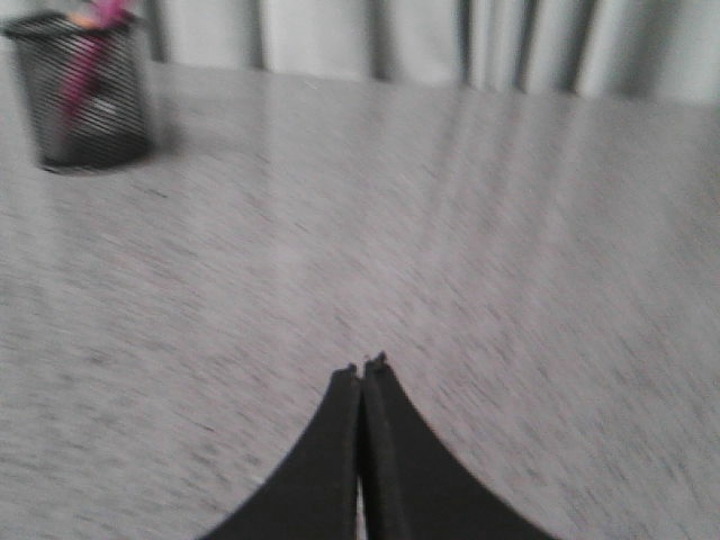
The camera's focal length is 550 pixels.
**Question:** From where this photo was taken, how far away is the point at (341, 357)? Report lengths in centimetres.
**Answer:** 22.8 cm

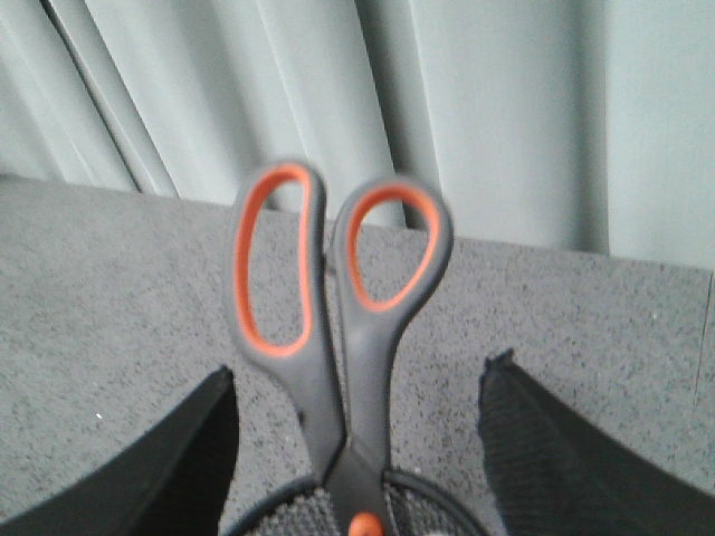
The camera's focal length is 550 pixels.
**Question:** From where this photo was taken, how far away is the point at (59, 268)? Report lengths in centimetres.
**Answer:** 51.8 cm

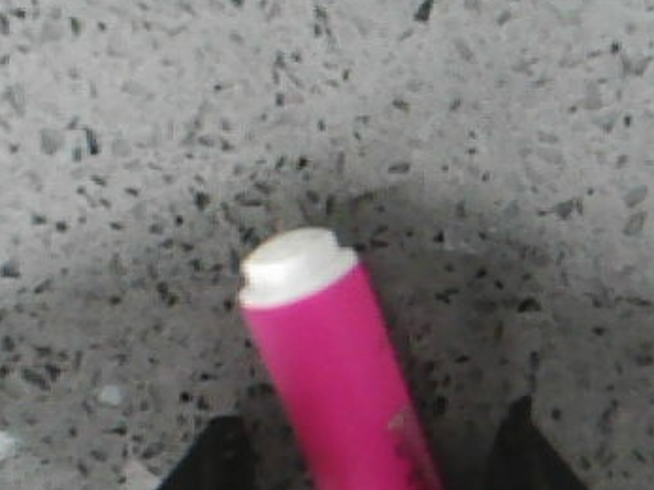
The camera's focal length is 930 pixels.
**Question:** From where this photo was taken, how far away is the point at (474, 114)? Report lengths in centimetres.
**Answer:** 12.1 cm

